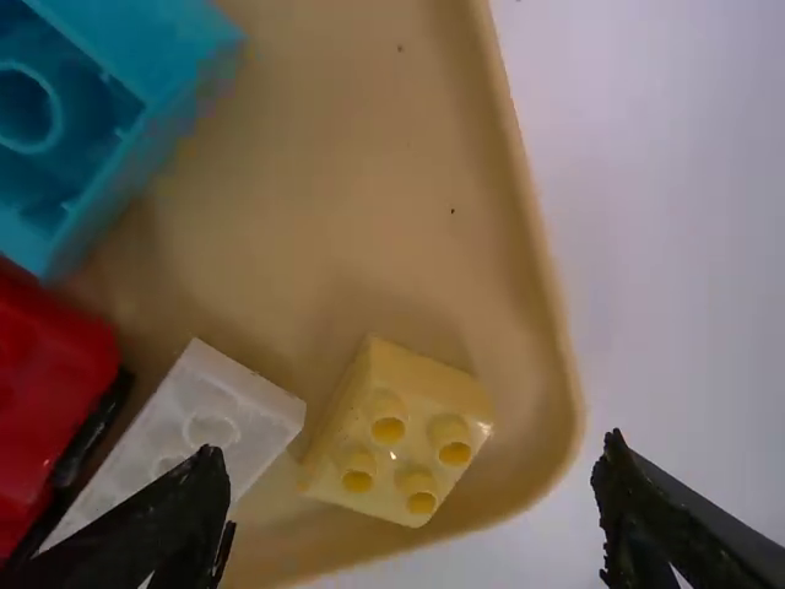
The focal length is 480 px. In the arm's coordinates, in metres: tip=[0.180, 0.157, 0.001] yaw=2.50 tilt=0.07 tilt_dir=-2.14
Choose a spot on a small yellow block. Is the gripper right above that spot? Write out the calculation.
Small yellow block: pixel (407, 423)
Where the gripper would land: (405, 423)
Gap right in the picture ≈ 0.001 m
Gap up in the picture ≈ 0.001 m
Picture right, in the arm's axes = (cos(yaw), sin(yaw)) = (cos(2.50), sin(2.50)) = (-0.801, 0.598)
Picture up, in the arm's axes = (-sin(yaw), cos(yaw)) = (-0.598, -0.801)
Move = gap right * picture right + gap up * picture up = 0.001 * (-0.801, 0.598) + 0.001 * (-0.598, -0.801) = (-0.001, 0.000) m
Goal = tip + move = (0.180, 0.157) + (-0.001, 0.000) = (0.179, 0.157) m
Length of the move = sqrt((-0.001)^2 + 0.000^2) = 0.001 m
Lined up (within 0.02 m)? 0.001 < 0.02, so yes
